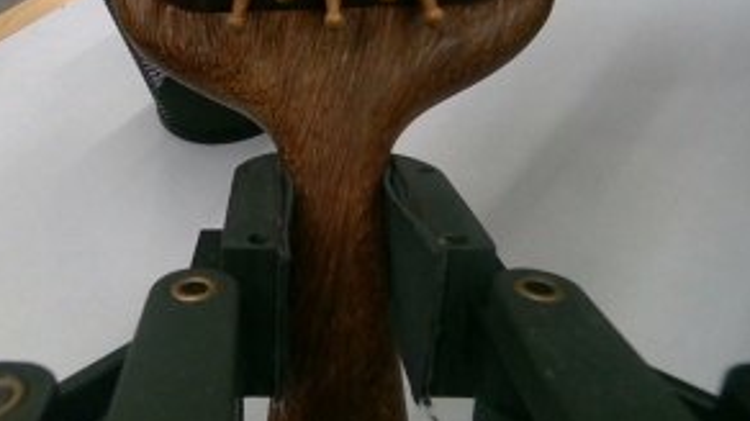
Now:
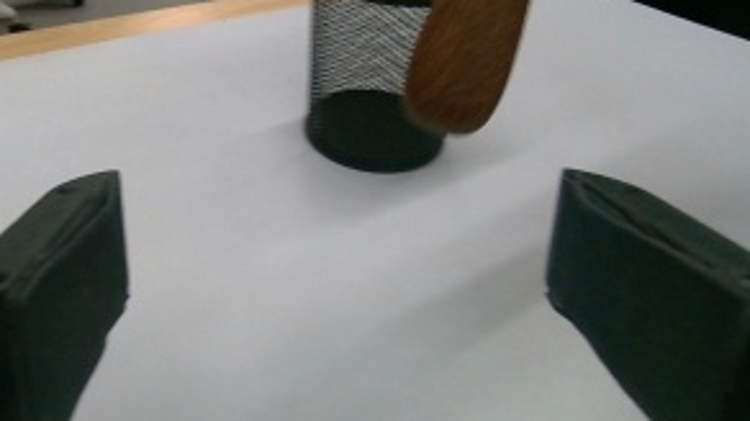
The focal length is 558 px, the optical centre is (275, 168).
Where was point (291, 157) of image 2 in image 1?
[150, 151]
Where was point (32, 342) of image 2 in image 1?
on the gripper
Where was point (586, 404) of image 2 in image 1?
hidden
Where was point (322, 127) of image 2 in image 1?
[169, 112]
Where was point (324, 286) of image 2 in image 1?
hidden
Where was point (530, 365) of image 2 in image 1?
hidden
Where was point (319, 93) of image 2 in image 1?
[150, 76]
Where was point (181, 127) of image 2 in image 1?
[29, 156]
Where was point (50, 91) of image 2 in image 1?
out of view
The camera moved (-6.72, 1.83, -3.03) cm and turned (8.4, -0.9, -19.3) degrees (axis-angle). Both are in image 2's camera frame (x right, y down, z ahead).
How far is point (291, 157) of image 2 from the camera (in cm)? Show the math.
Same point in image 1: (150, 151)
Lens distortion: small
With the camera's turn undone = (150, 151) rotated by (-8.4, 0.9, 19.3) degrees = (158, 192)
Parallax in x = 158 - 291 = -133 px
Pixels from centre = 158 - 275 = -117 px
Depth = (focal length · move right - pixels from centre · move ahead) / parallax = (558 · (-6.72) - (-117) · (-3.03)) / (-133) = (-3749.76 - 354.51) / (-133) = -4104.27 / (-133) = 30.9 cm
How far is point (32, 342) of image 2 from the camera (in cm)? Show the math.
Same point in image 1: it moves with the camera, so can't triangulate
Depth by eye ≈ 6.6 cm
